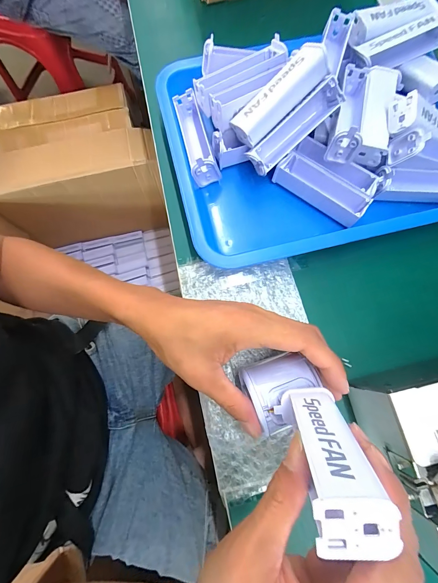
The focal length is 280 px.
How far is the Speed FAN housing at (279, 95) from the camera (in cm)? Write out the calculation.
Edge pixels: (325, 49), (238, 140)
True size ≈ 12.3 cm
Size in pixels = sqrt((325 - 238)^2 + (140 - 49)^2) = 126 px
Distance from the camera = focal length * true size / size in pixels = 280 * 12.3 / 126 = 27.3 cm
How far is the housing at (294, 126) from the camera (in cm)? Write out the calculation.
Edge pixels: (254, 167), (338, 86)
True size ≈ 11.9 cm
Size in pixels = sqrt((338 - 254)^2 + (167 - 86)^2) = 117 px
Distance from the camera = focal length * true size / size in pixels = 280 * 11.9 / 117 = 28.5 cm
